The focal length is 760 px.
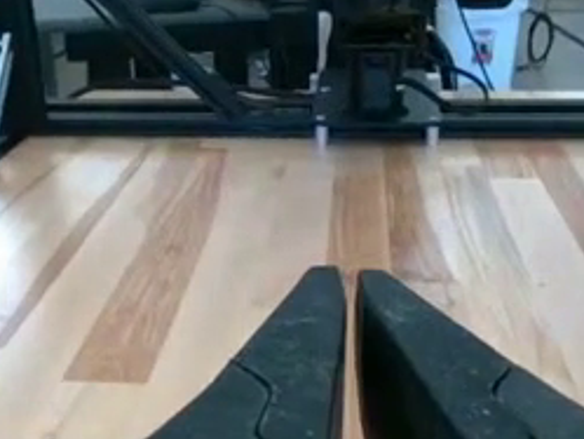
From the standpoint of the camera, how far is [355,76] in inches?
30.03

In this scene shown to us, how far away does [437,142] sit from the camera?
0.753 metres

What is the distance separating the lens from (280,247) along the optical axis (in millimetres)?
557

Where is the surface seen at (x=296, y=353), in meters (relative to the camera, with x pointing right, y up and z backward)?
(0.000, -0.013, -0.078)

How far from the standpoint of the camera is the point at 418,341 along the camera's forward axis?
0.265ft

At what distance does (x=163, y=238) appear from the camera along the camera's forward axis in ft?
1.892

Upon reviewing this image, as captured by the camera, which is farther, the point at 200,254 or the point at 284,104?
the point at 284,104

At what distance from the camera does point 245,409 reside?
6.7 centimetres

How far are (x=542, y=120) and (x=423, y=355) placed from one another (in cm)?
74.5

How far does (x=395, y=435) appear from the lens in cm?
8.0

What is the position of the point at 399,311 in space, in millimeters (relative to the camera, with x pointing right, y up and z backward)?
(13, -11, -90)

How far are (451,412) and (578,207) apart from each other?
0.586 meters

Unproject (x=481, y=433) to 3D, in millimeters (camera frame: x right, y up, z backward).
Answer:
(15, -17, -63)

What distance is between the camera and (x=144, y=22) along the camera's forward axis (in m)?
0.751

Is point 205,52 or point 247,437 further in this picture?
point 205,52

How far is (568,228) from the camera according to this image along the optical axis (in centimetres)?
57.6

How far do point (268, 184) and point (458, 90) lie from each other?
0.325 m

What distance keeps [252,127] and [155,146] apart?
0.102 metres

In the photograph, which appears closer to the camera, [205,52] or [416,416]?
[416,416]

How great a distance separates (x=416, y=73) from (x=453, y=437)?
768mm

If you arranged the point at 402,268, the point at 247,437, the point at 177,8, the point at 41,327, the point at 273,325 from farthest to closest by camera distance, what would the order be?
the point at 177,8, the point at 402,268, the point at 41,327, the point at 273,325, the point at 247,437

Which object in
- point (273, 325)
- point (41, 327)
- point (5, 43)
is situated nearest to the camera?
point (273, 325)

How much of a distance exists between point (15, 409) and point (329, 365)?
0.358 m
